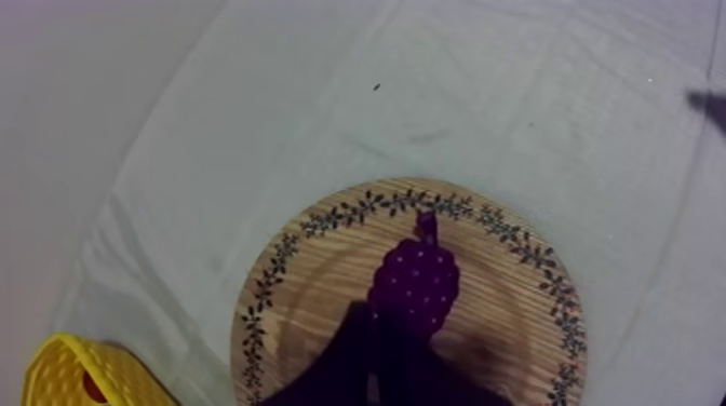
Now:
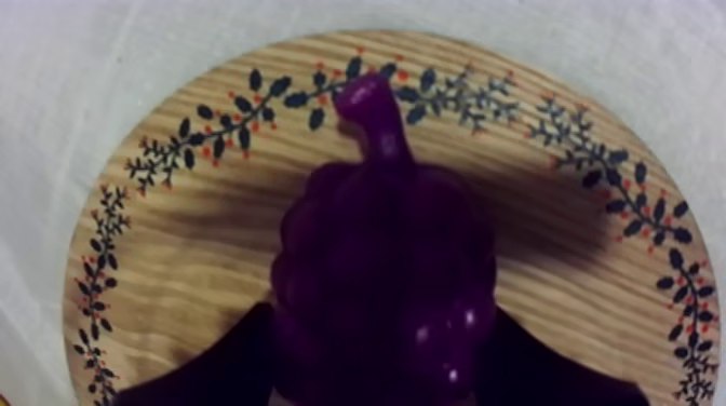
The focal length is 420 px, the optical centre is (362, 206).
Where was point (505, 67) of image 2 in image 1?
[468, 194]
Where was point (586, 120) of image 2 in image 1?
[501, 214]
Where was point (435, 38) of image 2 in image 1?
[441, 182]
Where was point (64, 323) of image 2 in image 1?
[238, 302]
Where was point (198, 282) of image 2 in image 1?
[330, 280]
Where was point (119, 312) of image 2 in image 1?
[279, 296]
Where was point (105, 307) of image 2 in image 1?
[271, 293]
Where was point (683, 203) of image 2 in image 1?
[550, 248]
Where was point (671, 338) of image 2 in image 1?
[551, 314]
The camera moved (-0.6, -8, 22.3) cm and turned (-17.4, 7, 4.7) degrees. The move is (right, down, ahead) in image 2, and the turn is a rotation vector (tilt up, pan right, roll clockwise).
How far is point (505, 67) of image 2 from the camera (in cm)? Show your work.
Match in image 1: (468, 194)
Lens distortion: too large to triangulate
Depth by eye ≈ 13.9 cm
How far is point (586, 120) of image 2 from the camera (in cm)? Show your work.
Match in image 1: (501, 214)
Lens distortion: too large to triangulate
Depth by eye ≈ 13.6 cm
